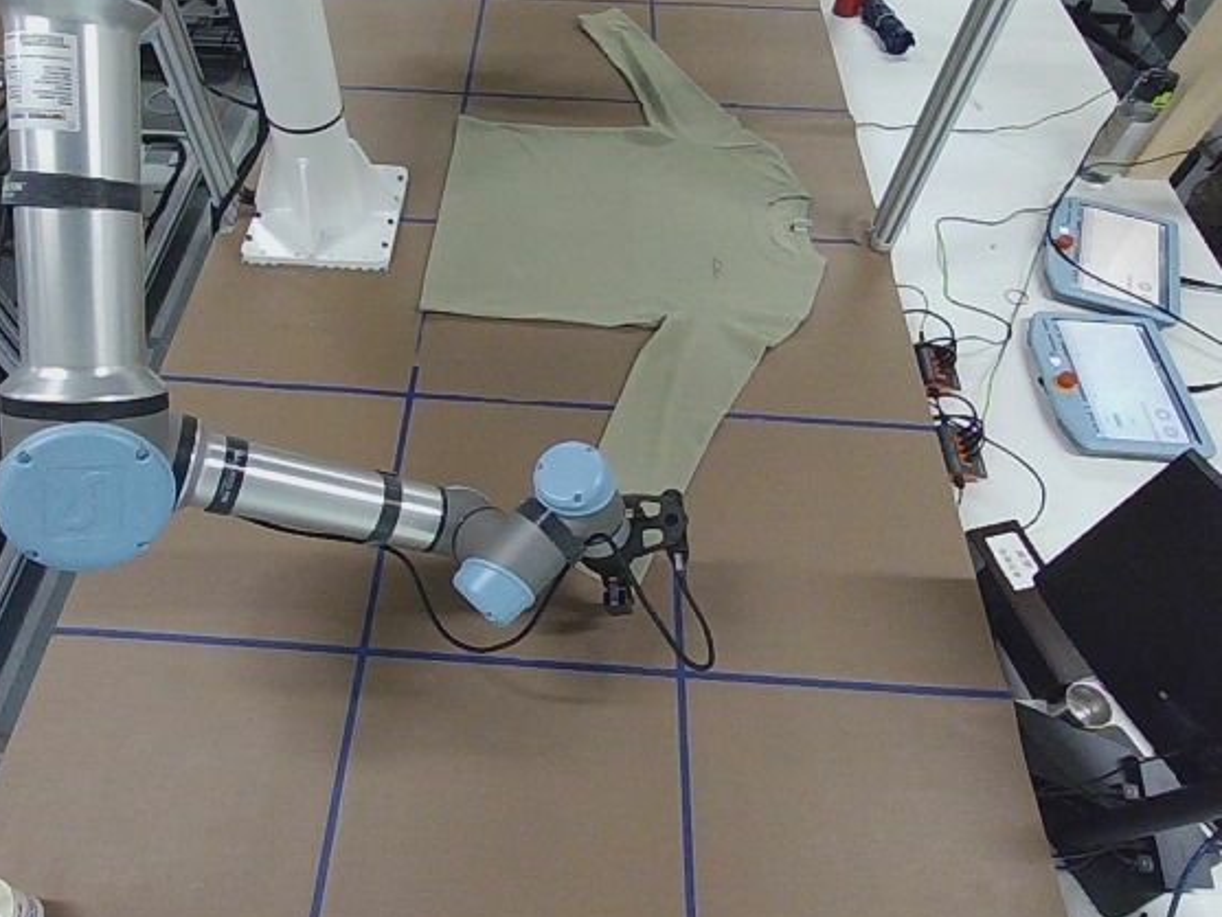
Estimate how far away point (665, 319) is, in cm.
132.0
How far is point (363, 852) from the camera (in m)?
0.89
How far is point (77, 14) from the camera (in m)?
0.54
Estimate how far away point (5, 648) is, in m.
1.88
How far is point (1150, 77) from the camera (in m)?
1.58
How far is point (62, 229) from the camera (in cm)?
56.3
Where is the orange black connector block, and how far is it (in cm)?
(940, 369), 137.5 cm
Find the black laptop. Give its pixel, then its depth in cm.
(1139, 597), 85.9 cm
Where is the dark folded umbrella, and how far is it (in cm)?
(894, 36), 196.8 cm
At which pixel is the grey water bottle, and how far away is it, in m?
(1146, 106), 1.565 m
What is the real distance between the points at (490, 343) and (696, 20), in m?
1.09
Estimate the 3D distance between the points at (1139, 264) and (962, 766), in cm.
113.5
